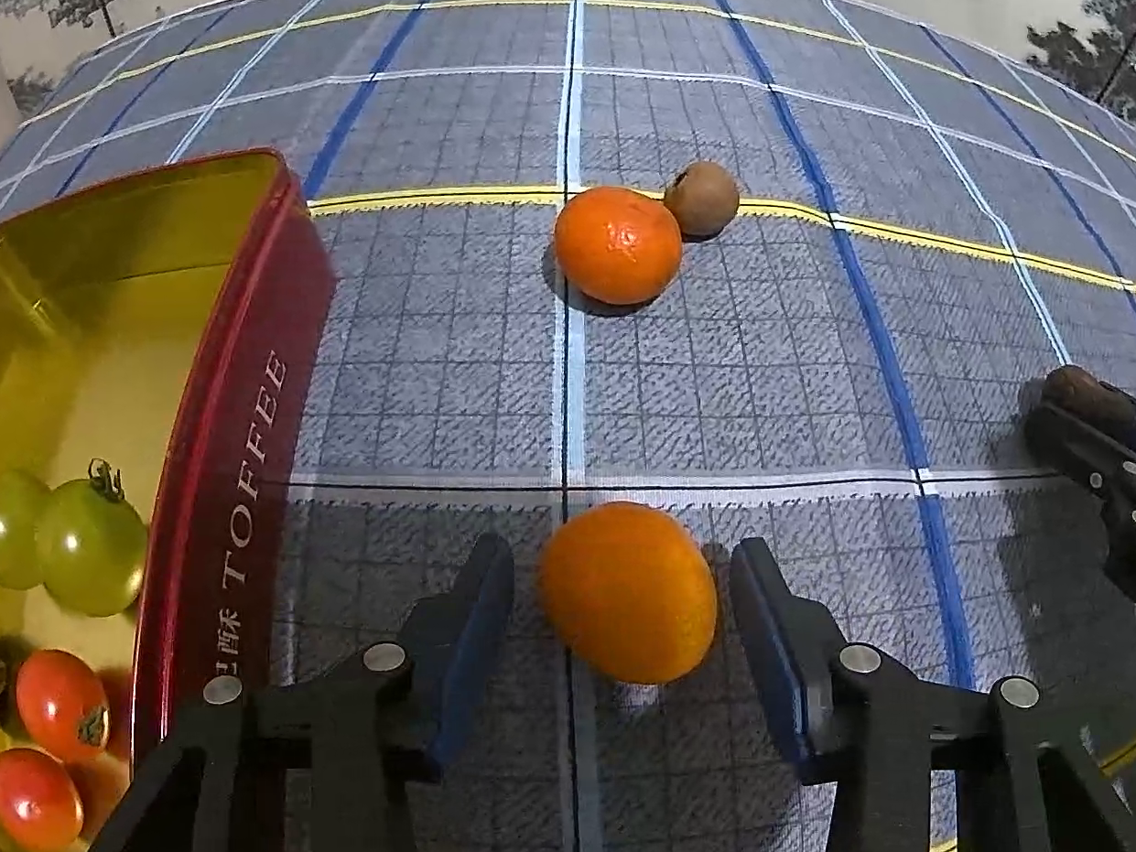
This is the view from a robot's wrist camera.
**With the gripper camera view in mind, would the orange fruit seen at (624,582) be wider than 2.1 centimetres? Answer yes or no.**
yes

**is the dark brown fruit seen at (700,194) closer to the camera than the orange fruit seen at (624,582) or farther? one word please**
farther

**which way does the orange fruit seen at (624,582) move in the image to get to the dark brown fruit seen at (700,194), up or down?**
up

